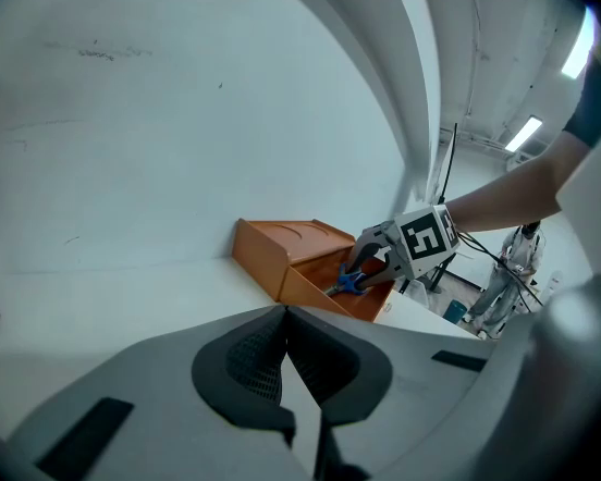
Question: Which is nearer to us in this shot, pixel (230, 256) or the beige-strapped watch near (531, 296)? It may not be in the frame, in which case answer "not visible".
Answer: not visible

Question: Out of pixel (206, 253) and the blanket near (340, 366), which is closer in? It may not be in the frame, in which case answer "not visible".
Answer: not visible

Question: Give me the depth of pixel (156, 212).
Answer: 21.7 centimetres

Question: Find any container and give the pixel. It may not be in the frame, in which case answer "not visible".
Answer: (285, 261)

